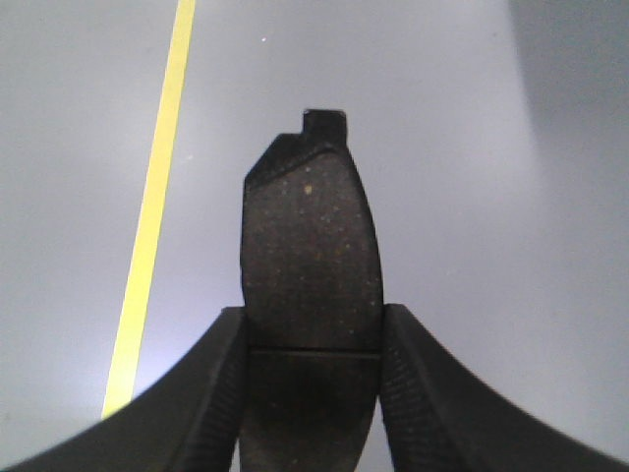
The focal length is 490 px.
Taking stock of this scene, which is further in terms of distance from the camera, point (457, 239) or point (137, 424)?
point (457, 239)

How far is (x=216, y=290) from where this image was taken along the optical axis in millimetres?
1137

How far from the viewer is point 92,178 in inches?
48.94

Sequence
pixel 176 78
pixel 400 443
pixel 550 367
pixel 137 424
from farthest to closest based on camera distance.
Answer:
pixel 176 78
pixel 550 367
pixel 400 443
pixel 137 424

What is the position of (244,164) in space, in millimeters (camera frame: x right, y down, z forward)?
(-181, -145, 1264)

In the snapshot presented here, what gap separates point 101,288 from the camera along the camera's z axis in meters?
1.138

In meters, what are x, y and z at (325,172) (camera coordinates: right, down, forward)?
(0.003, -0.012, 0.120)

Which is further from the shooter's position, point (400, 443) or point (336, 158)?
point (336, 158)

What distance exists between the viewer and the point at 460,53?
1400mm

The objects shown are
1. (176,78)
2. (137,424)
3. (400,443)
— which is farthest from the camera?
(176,78)

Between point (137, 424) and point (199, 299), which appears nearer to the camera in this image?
point (137, 424)

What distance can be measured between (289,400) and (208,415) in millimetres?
49

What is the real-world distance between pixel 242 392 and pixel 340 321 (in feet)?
0.093

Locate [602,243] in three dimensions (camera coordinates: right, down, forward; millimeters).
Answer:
(698, 56, 1184)

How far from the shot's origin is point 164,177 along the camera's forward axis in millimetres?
1248

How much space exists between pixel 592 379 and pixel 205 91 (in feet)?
3.877

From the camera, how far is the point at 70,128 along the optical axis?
51.25 inches

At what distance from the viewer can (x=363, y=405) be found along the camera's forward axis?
120 millimetres

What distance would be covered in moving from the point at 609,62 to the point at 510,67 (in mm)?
283

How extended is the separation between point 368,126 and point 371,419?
1.230 m

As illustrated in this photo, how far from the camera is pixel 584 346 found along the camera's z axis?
1094 mm

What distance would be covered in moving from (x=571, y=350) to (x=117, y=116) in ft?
4.129

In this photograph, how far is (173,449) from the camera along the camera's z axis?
6.8cm
